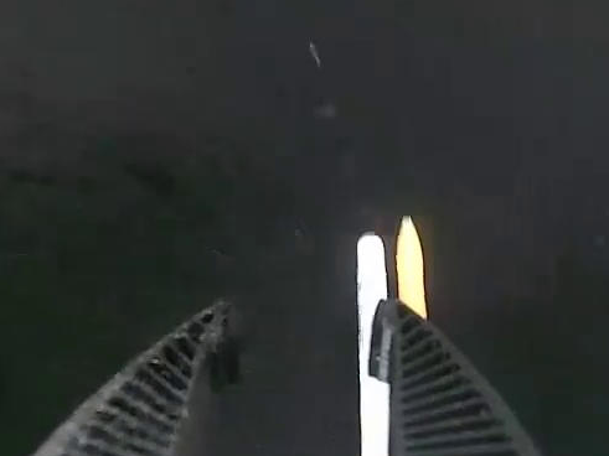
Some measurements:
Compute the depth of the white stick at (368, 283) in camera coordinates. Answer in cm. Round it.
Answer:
24 cm
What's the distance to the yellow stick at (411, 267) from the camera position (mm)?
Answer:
249 mm
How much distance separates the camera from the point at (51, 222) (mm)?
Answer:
233 mm
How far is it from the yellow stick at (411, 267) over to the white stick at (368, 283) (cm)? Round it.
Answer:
2 cm
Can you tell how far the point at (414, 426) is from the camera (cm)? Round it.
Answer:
9 cm
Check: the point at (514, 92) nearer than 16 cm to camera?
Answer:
no
